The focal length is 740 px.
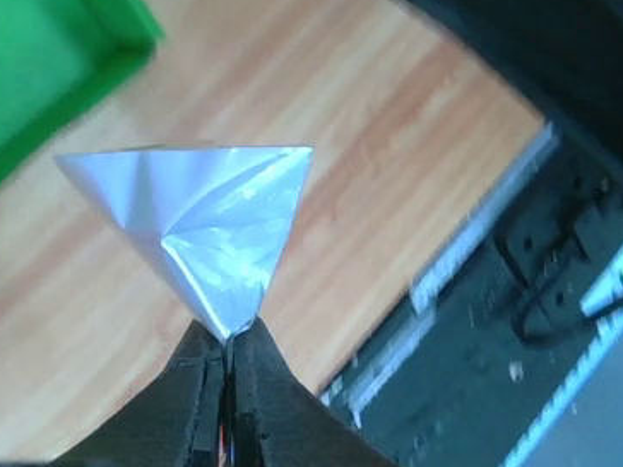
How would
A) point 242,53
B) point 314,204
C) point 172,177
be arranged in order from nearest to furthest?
point 172,177 < point 242,53 < point 314,204

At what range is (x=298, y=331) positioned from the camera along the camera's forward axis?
0.995ft

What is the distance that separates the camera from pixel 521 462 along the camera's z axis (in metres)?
0.39

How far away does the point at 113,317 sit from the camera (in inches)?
10.09

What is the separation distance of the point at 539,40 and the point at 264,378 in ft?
0.27

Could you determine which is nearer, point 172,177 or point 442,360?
point 172,177

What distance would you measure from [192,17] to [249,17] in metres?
0.02

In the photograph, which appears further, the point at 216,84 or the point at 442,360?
the point at 442,360

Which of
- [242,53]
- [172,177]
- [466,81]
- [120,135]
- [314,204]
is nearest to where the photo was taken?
[172,177]

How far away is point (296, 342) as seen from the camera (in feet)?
1.00

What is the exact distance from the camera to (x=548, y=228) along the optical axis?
364mm

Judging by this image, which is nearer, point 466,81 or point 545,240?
point 466,81

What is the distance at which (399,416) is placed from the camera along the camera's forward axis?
0.34m

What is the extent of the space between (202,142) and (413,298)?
0.13 m

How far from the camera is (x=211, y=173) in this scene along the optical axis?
0.12 m

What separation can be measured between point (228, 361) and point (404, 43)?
0.22 meters

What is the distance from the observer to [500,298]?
0.36 m

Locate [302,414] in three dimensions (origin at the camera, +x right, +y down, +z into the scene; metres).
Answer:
(-0.001, 0.023, 0.093)

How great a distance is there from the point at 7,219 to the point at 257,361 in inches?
5.84

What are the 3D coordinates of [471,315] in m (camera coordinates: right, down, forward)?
(0.073, 0.038, 0.354)

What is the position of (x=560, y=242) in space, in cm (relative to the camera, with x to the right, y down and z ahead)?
(11.8, 0.4, 36.9)

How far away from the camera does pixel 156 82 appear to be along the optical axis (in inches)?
9.80
